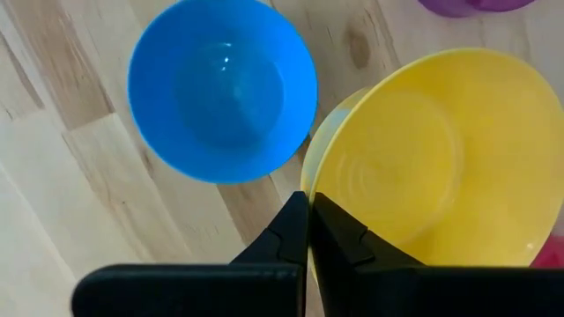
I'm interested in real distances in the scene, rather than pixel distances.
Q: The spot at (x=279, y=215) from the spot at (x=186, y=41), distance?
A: 0.170m
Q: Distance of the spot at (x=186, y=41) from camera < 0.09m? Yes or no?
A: no
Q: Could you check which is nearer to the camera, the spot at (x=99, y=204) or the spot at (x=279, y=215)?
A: the spot at (x=279, y=215)
